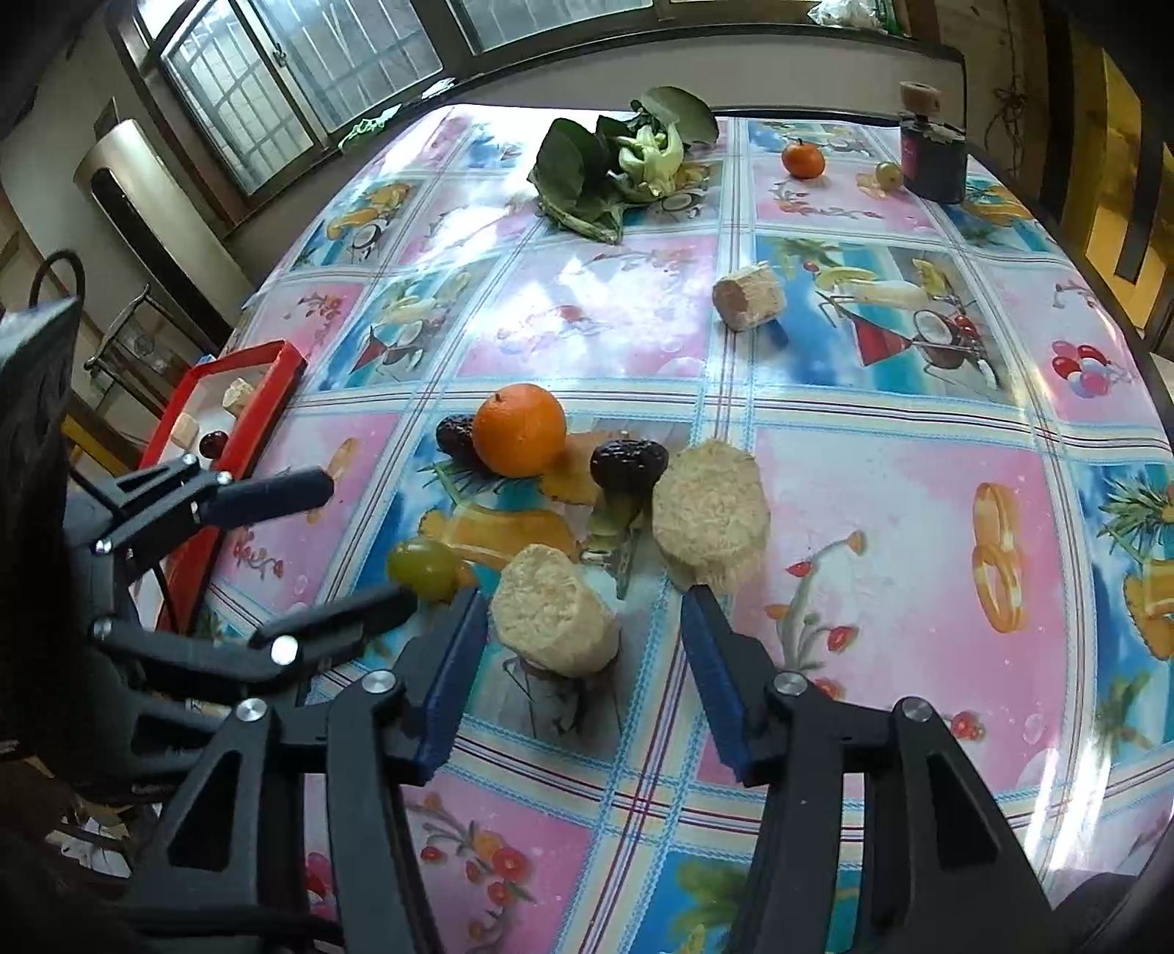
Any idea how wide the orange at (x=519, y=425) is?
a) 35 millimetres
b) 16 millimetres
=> a) 35 millimetres
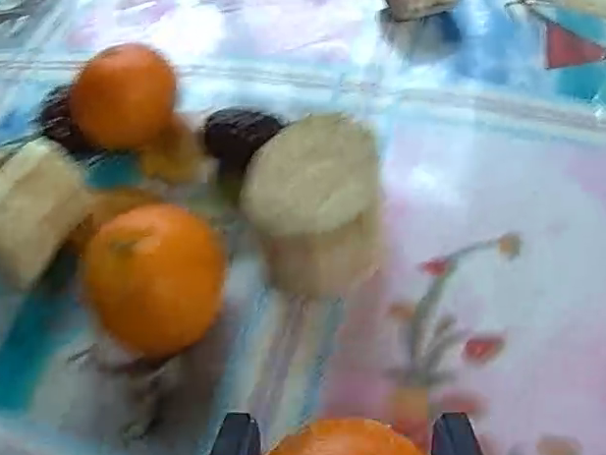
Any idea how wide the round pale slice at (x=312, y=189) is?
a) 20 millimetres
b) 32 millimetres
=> b) 32 millimetres
